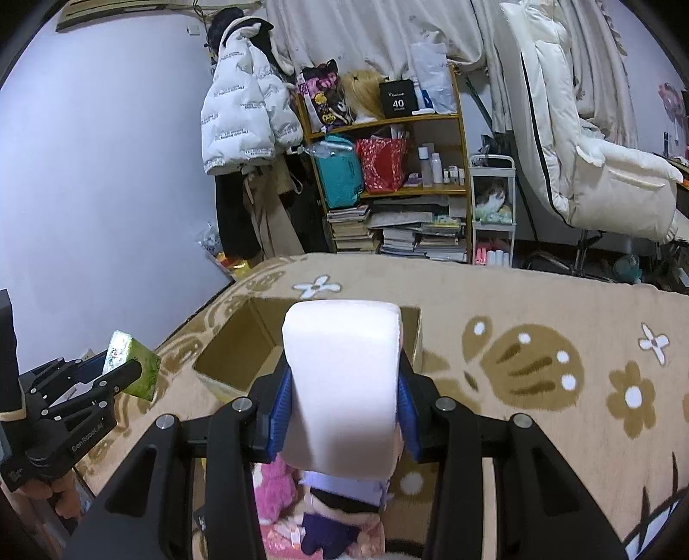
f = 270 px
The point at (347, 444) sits 4 inches from the camera.
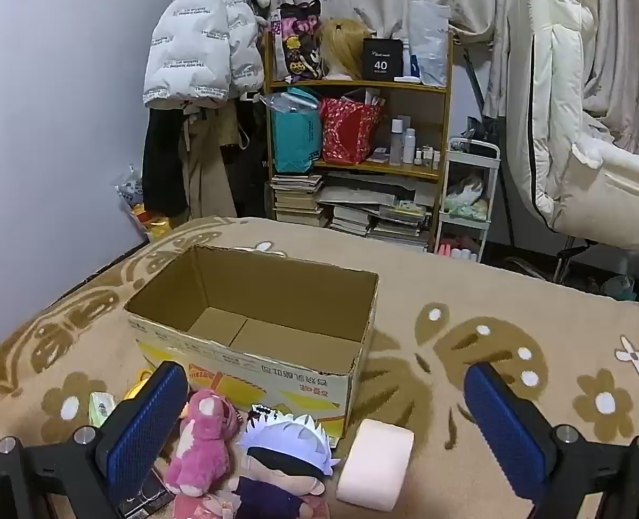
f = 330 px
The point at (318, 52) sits 43 inches from the camera.
